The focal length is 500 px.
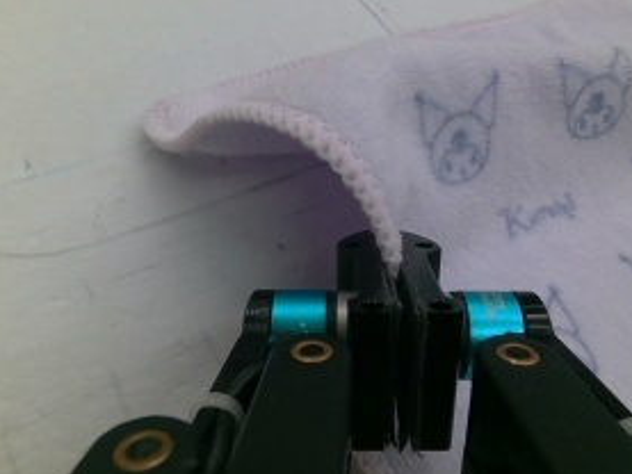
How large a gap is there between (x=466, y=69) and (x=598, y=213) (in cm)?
6.0

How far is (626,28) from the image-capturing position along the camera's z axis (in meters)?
0.20

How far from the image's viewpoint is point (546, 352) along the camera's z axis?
7.0 centimetres

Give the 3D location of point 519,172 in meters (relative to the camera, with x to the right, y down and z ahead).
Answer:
(0.057, -0.018, 0.136)

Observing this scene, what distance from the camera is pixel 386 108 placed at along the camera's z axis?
111mm

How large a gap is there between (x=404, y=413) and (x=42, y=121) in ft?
0.38

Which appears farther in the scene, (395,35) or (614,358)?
(395,35)

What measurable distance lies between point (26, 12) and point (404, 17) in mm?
125

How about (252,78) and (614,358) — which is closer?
(614,358)

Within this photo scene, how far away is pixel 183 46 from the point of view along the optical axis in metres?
0.16

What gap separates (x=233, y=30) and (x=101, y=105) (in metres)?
0.05

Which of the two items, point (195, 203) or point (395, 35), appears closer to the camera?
point (195, 203)

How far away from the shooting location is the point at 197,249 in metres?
0.12

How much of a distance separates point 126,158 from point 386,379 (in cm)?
9.0

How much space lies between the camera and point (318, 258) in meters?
0.12

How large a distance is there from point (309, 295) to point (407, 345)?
1.8cm

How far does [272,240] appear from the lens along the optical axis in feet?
0.40

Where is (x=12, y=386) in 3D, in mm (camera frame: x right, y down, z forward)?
(-58, 28, 95)

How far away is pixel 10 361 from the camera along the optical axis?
3.83 inches

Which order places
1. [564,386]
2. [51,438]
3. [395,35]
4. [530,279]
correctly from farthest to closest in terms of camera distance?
1. [395,35]
2. [530,279]
3. [51,438]
4. [564,386]

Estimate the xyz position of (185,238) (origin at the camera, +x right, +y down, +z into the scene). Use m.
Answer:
(-0.031, 0.000, 0.119)

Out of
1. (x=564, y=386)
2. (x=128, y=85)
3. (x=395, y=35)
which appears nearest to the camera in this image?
(x=564, y=386)

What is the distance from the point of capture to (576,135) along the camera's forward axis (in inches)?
5.78
